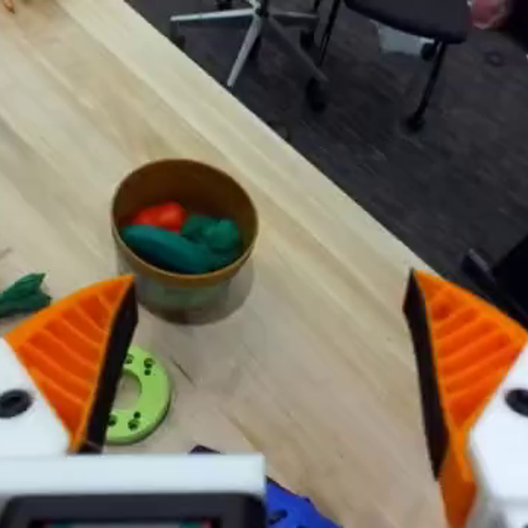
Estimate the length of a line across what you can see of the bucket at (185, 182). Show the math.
True span: about 15.1 cm
Edges: (184, 160), (184, 310)
Span in pixels = 310 - 160 = 150 px
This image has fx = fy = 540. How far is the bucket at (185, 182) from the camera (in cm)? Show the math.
Depth = focal length * true span / span in pixels = 540 * 15.1 / 150 = 54.4 cm
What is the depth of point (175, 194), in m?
0.57
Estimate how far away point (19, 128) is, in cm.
64.7
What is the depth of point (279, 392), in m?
0.53
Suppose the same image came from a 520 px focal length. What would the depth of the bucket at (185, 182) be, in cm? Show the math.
Depth = focal length * true span / span in pixels = 520 * 15.1 / 150 = 52.3 cm
